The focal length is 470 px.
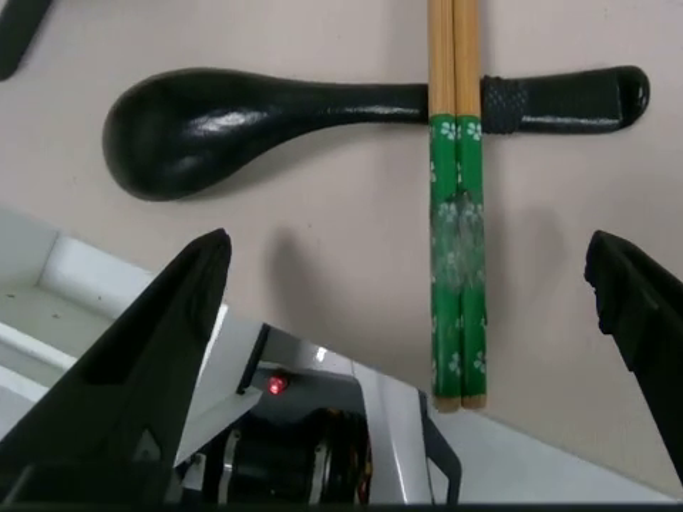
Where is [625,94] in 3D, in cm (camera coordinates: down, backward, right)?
(-4.8, -12.8, 8.3)

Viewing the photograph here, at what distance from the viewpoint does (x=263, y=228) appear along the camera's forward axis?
15.1cm

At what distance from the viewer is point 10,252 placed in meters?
0.58

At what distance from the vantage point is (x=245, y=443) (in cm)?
72.2

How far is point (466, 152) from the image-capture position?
4.73 inches

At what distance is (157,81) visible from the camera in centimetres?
13.7

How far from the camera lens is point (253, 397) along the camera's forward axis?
619 mm

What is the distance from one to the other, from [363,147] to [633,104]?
8.2 centimetres

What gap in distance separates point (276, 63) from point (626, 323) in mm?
128

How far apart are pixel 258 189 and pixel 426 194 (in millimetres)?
54

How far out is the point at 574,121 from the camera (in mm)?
130

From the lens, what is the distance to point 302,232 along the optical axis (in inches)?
5.86

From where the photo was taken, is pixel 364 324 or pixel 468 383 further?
pixel 364 324

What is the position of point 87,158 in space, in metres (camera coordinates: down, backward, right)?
(-0.033, -0.162, -0.085)

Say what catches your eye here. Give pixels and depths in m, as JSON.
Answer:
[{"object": "spoon", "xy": [352, 115], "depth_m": 0.127}]

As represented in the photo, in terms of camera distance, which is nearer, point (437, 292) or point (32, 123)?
point (437, 292)

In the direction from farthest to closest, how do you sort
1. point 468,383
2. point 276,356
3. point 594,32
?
point 276,356, point 594,32, point 468,383

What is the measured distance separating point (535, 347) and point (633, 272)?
0.158 ft
